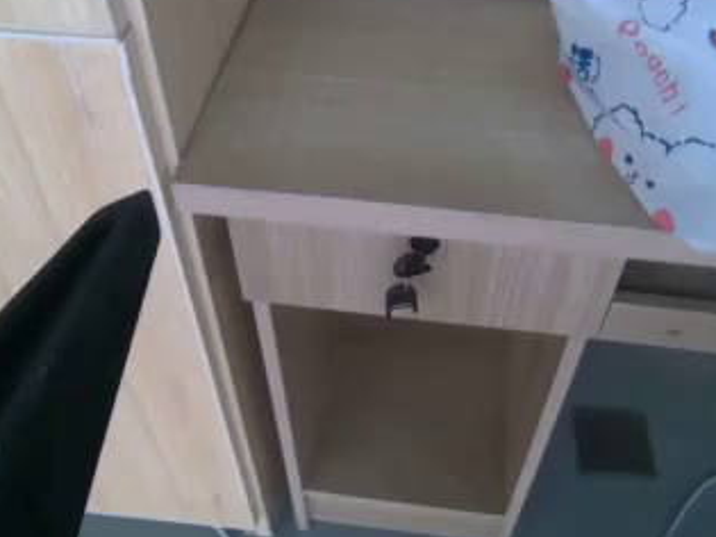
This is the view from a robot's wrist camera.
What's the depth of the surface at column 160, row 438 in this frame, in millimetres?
approx. 790 millimetres
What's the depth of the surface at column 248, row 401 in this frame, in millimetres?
approx. 764 millimetres
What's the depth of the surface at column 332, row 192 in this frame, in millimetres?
approx. 492 millimetres
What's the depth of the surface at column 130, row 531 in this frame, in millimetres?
approx. 1033 millimetres
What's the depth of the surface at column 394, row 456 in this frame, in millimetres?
approx. 976 millimetres
